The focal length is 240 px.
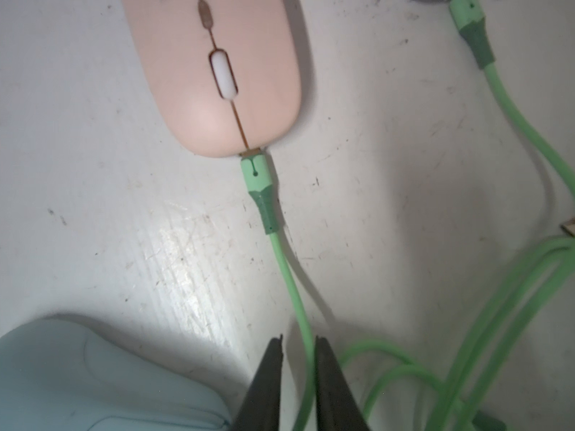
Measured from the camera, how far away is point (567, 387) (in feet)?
0.34

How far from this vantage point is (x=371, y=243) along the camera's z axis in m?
0.10

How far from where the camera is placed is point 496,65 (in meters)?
0.10

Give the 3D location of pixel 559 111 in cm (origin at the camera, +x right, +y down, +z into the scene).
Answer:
(12.5, -4.5, 10.5)

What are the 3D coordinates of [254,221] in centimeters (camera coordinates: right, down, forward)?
(-1.4, 0.2, 10.6)

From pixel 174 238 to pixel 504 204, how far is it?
0.483 ft

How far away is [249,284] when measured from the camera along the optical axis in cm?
10.6

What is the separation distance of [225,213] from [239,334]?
4.9cm

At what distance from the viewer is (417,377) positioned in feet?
0.35

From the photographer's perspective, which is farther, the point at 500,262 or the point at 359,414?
the point at 500,262

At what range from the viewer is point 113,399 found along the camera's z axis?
0.09 metres

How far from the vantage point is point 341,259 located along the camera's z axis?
0.346 feet

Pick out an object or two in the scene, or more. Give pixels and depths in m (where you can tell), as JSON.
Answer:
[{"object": "flat pink mouse", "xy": [217, 74], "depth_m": 0.090}, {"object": "green cable", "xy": [287, 276]}, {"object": "tabletop", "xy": [67, 205], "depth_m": 0.108}]

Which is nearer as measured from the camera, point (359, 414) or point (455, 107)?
point (359, 414)

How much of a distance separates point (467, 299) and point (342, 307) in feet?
0.19

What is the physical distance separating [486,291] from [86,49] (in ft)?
0.67

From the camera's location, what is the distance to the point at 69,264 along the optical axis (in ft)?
0.35
